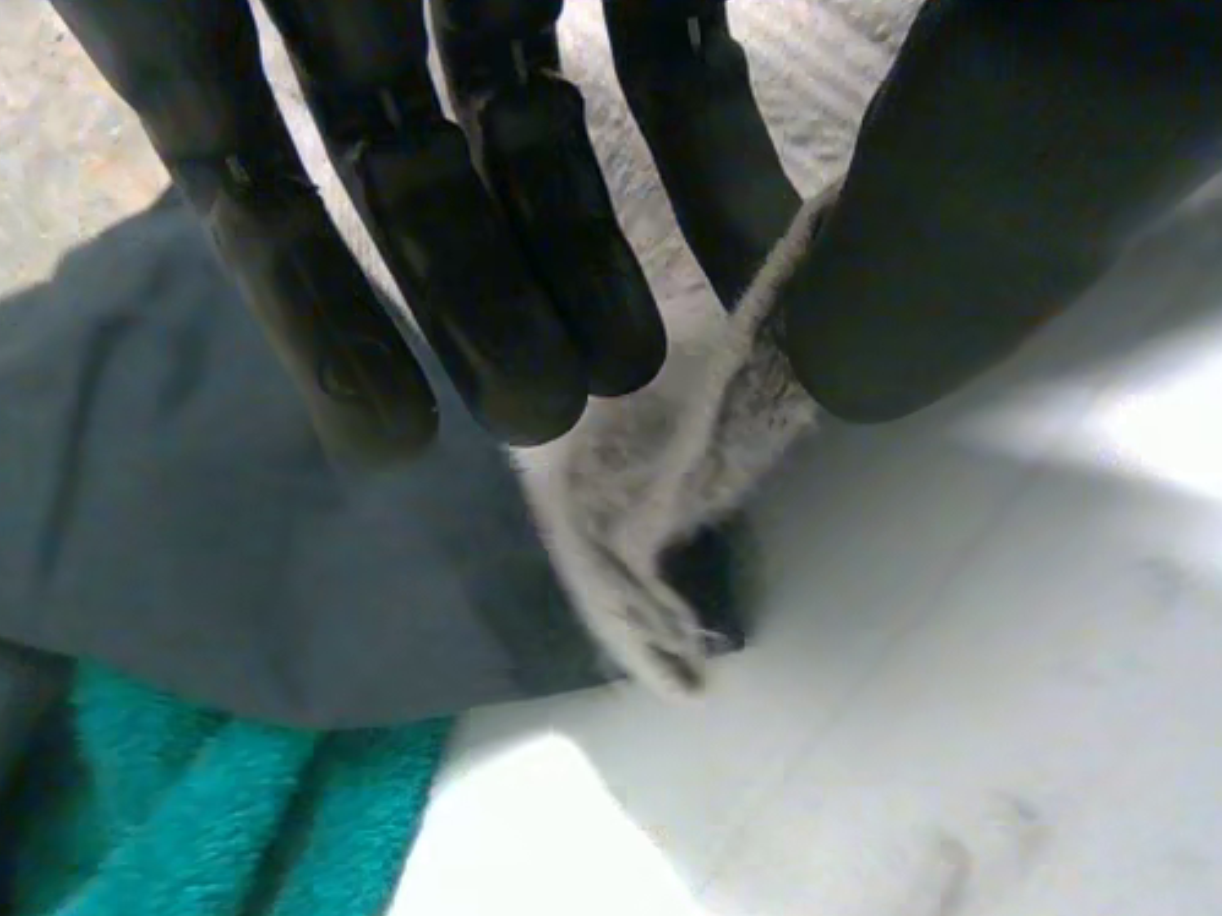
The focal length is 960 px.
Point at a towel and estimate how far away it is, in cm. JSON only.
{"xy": [211, 860], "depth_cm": 17.3}
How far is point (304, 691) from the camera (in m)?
0.182
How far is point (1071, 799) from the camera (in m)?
0.106
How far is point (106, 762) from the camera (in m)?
0.181
